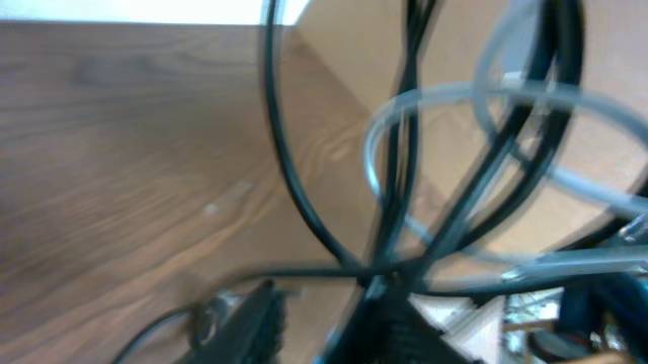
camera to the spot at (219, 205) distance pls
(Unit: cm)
40.1 cm.

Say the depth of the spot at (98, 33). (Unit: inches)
17.0 in.

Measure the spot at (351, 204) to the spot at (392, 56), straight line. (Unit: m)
0.392 m.

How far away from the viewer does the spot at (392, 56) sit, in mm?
755 mm.

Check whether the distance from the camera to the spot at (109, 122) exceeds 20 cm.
Yes.

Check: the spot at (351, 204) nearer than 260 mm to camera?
No.

